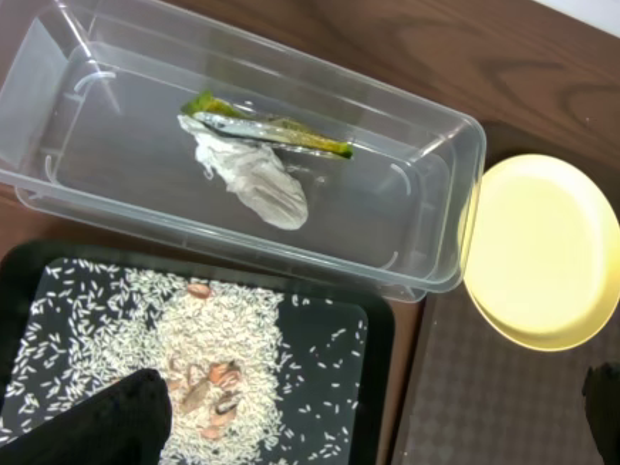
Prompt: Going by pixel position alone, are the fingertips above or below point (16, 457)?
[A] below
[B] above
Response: [B]

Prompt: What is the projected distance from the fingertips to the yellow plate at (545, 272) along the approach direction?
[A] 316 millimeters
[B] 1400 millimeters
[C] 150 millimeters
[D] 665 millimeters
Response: [A]

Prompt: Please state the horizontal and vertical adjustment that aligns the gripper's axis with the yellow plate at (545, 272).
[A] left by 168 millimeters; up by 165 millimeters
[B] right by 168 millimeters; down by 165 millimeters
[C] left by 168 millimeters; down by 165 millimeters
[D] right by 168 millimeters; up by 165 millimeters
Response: [B]

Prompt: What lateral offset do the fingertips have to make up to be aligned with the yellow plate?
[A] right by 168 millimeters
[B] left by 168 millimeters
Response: [A]

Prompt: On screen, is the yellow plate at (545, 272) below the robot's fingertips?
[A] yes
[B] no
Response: [B]

